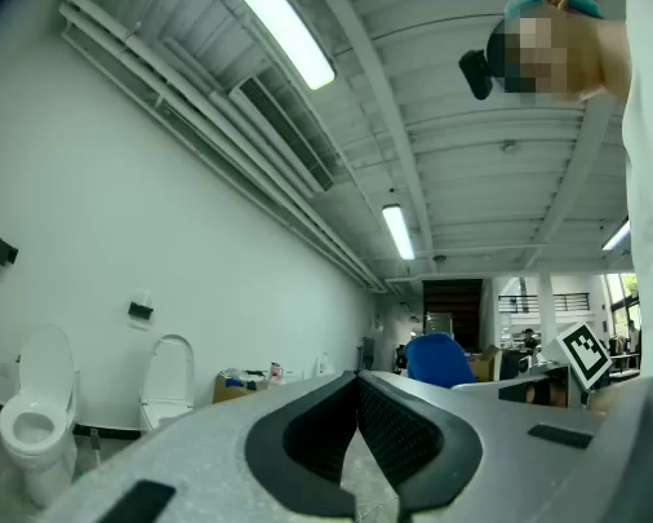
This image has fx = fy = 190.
range the surface at [496, 315] to the surface at [198, 295]: 422 cm
far object the surface at [371, 114] vs the surface at [318, 258]: the surface at [318, 258]
dist the surface at [318, 258] to the surface at [329, 345]: 146 cm
the surface at [380, 255] depth from viewpoint: 345 cm
